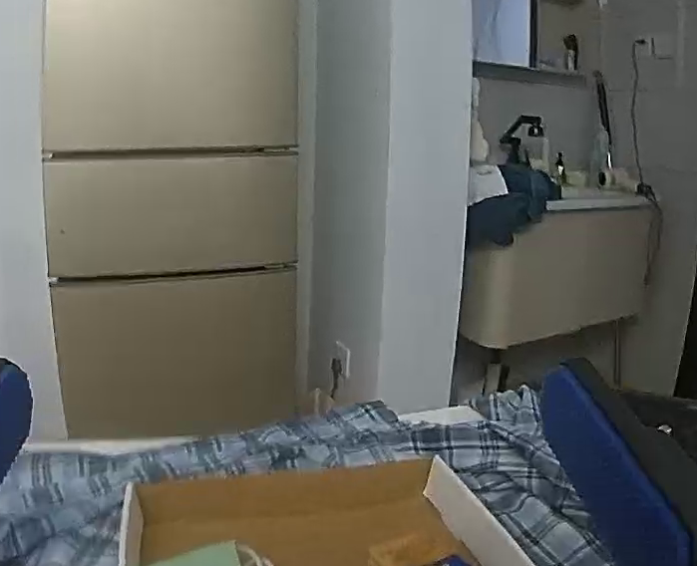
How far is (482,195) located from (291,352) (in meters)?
0.659

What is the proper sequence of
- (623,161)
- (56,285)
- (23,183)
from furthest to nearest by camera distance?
1. (623,161)
2. (23,183)
3. (56,285)

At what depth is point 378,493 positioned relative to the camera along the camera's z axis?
0.477 m

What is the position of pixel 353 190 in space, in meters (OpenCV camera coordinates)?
(0.014, -0.247, 1.635)

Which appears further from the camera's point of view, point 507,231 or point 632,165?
point 632,165

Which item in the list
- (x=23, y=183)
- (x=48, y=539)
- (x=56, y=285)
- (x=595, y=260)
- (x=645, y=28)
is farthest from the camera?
(x=645, y=28)

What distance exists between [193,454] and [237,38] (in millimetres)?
901

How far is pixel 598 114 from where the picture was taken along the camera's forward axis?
226.4 centimetres

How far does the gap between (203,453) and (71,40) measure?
0.873 metres

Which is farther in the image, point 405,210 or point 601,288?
point 601,288

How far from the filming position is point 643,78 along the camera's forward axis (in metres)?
2.045

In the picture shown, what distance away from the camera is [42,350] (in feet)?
5.284

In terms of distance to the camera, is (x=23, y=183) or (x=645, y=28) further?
(x=645, y=28)

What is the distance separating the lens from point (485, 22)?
84.02 inches

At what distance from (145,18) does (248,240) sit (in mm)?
502

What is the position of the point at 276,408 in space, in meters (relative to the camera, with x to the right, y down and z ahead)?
(-0.160, 0.291, 1.391)

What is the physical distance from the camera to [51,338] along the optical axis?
1.615m

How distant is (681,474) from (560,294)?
180.2 centimetres

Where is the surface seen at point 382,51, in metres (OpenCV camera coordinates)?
(0.090, -0.561, 1.421)

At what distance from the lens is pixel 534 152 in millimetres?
2052

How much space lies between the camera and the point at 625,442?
0.283ft

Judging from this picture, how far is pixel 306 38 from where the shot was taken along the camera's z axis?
68.15 inches

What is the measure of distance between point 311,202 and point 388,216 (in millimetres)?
448
